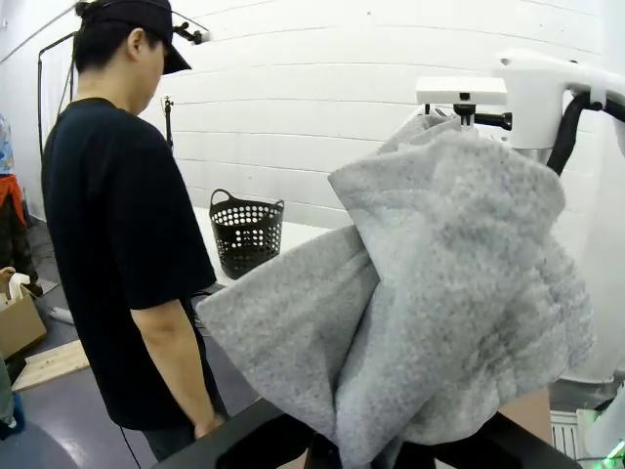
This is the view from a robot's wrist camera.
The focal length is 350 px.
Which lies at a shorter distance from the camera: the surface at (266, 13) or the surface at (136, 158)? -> the surface at (136, 158)
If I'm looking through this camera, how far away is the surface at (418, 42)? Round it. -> approximately 1.4 meters
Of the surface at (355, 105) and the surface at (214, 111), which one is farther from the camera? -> the surface at (214, 111)
